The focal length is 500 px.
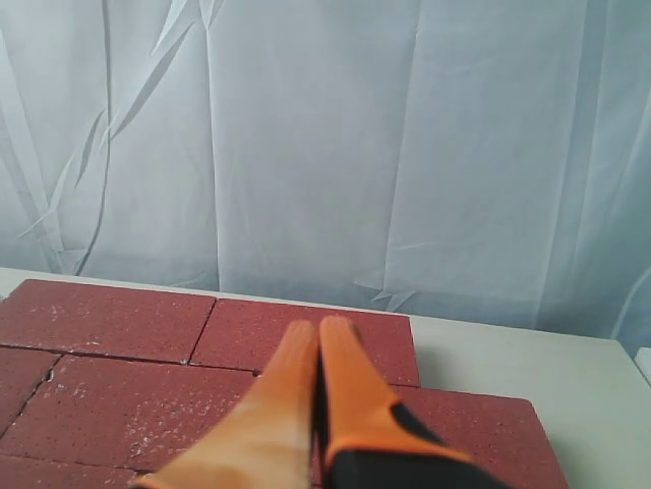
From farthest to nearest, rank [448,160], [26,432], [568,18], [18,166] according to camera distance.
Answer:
[18,166] → [448,160] → [568,18] → [26,432]

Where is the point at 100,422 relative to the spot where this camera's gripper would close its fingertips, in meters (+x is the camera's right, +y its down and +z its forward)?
(-0.195, 0.141, 0.321)

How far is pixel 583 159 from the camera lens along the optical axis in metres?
0.615

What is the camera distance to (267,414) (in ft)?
0.251

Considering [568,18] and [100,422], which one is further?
[568,18]

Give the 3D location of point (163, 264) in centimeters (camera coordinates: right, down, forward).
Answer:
(-23.7, 6.1, 74.1)

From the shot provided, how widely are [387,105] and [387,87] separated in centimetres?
2.2

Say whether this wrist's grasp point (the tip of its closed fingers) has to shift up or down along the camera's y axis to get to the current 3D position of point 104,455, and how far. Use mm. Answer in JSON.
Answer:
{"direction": "down", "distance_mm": 157}

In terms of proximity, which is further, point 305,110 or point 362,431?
point 305,110

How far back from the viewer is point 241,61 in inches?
23.91

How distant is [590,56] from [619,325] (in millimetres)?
379

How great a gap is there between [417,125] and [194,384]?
0.387 meters

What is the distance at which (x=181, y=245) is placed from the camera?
28.51 inches

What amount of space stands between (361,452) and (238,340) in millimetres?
500

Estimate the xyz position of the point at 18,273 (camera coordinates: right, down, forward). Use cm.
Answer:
(-43.3, 7.1, 71.7)

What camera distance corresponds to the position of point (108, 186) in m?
0.696

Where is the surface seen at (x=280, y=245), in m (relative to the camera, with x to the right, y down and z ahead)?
(-0.063, 0.031, 0.708)

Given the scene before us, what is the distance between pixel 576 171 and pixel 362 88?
282 mm

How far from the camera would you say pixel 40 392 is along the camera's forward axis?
0.465m

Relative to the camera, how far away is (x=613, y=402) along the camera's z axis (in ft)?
1.890

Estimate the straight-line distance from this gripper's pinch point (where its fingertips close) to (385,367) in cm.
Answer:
42.9

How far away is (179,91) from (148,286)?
0.908 ft

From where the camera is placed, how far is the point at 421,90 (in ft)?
1.967

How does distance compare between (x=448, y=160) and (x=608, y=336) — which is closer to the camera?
(x=448, y=160)

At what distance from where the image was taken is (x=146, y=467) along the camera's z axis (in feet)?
1.330

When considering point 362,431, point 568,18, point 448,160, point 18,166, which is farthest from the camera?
point 18,166

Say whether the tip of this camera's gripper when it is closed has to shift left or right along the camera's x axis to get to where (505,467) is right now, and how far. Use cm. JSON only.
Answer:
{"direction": "right", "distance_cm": 15.4}
